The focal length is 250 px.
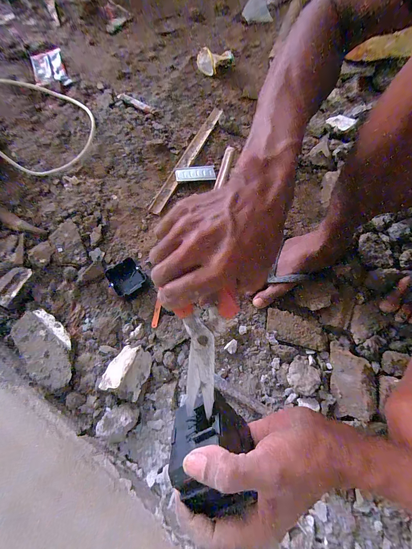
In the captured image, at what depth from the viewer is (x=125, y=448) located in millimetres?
426

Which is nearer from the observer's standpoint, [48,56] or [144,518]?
[144,518]

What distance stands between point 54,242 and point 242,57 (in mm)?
753

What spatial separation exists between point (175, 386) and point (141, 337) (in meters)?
0.12

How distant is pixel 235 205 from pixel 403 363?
0.49 m

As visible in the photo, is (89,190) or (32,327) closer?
(32,327)

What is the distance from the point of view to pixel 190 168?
0.61 metres

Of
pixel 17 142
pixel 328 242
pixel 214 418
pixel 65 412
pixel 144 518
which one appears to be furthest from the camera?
pixel 17 142

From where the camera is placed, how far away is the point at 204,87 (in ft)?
2.31

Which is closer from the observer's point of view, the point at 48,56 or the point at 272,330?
the point at 272,330

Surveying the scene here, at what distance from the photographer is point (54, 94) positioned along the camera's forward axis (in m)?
0.67

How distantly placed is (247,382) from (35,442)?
0.34 meters

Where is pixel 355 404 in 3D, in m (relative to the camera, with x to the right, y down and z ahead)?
(0.266, 0.231, 0.436)

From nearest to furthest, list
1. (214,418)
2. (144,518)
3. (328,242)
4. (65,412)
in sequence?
(214,418), (144,518), (65,412), (328,242)

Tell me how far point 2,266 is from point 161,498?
0.54m

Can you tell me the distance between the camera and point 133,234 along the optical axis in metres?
0.58

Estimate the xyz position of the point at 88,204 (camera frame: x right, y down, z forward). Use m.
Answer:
(-0.286, -0.170, 0.597)

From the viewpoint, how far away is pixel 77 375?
1.514ft

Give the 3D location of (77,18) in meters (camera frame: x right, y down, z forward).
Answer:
(-0.394, -0.785, 0.755)

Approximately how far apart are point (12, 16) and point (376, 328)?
125.7cm

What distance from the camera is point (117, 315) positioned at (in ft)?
1.70

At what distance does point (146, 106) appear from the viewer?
2.229 ft

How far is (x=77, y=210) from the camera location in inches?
23.19
